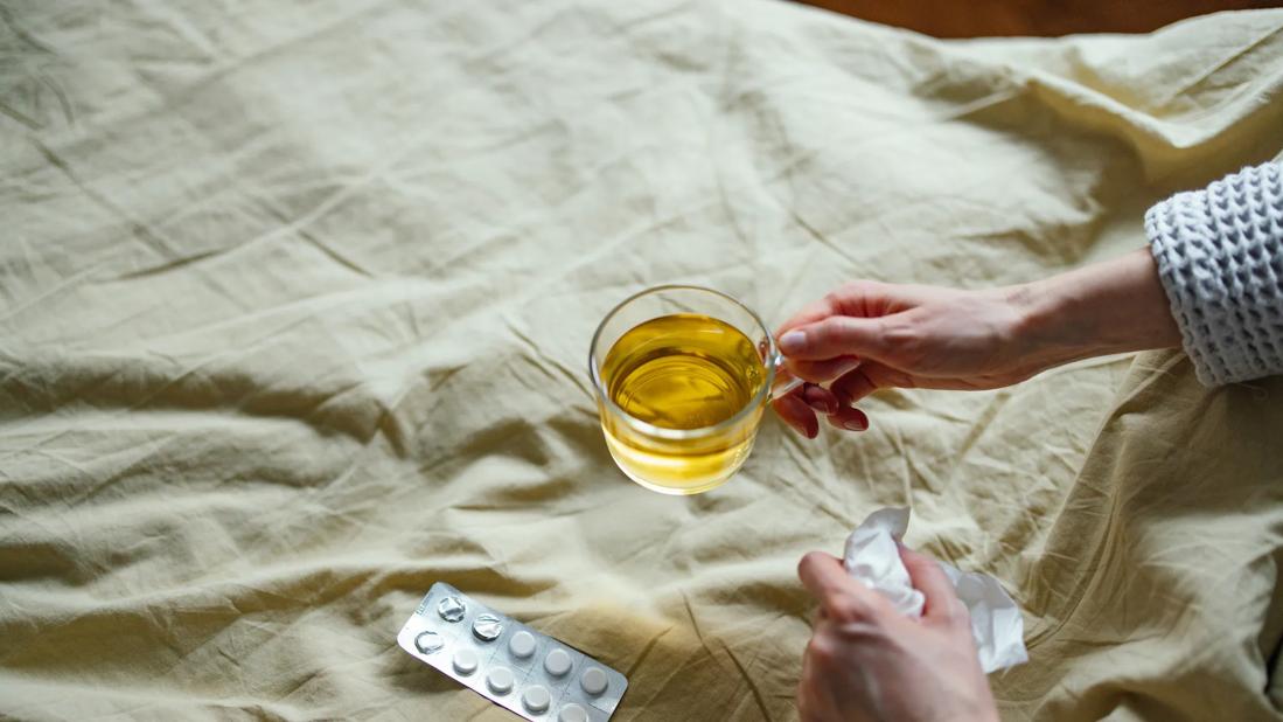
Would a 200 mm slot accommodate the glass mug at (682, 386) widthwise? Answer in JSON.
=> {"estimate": true}
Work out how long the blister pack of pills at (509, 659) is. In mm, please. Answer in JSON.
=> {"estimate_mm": 100}
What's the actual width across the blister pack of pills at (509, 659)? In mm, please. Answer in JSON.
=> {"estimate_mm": 36}
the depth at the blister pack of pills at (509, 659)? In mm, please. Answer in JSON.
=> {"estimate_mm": 708}
